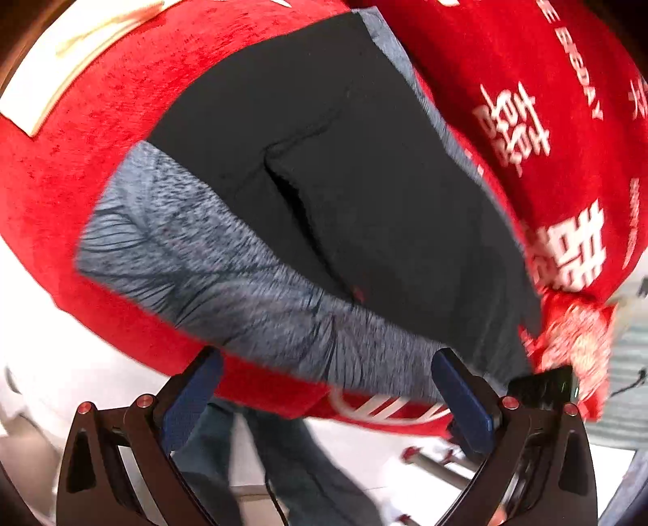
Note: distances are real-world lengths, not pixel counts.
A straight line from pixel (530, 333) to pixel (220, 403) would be 790 mm long.
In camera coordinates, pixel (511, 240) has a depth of 359 mm.
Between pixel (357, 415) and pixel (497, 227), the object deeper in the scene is pixel (497, 227).
